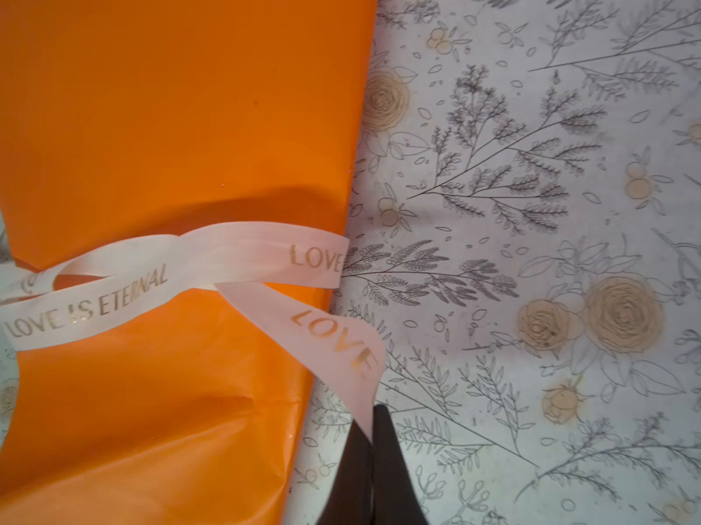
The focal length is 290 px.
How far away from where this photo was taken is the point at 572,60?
0.531 feet

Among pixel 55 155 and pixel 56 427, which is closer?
pixel 56 427

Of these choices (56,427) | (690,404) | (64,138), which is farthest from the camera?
(64,138)

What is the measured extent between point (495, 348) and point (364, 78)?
161mm

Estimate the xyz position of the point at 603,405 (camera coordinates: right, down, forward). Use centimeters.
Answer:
(13.5, 7.1, 14.7)

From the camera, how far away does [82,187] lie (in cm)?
18.7

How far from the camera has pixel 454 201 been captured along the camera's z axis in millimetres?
172

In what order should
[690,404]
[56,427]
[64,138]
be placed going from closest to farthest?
[690,404] → [56,427] → [64,138]

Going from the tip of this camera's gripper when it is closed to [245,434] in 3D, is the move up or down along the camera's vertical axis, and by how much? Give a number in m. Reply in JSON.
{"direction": "down", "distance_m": 0.036}

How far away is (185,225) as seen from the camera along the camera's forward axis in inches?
6.87

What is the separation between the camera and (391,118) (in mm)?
185

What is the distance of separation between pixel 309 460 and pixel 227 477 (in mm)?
46

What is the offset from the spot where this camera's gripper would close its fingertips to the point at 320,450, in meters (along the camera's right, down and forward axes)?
(-0.024, 0.056, 0.084)

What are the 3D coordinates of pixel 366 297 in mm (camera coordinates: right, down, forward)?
(11, 20, 180)

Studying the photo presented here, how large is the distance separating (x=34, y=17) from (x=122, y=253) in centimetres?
14.0

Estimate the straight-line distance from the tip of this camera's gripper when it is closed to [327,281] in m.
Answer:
0.074

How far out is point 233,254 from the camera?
0.146m

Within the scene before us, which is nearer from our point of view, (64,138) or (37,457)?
(37,457)

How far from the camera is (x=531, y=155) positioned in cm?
16.4

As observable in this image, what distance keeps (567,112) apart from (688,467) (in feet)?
0.608

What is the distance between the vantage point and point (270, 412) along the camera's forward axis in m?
0.161

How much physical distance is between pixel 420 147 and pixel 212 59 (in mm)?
130

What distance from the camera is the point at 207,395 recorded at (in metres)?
0.168

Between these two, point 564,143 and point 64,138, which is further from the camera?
point 64,138

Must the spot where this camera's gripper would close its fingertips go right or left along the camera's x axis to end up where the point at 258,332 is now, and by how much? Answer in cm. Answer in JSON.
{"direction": "left", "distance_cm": 5.6}

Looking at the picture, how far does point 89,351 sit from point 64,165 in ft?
0.343

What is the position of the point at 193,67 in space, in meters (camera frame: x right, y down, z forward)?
(-0.089, -0.105, 0.175)
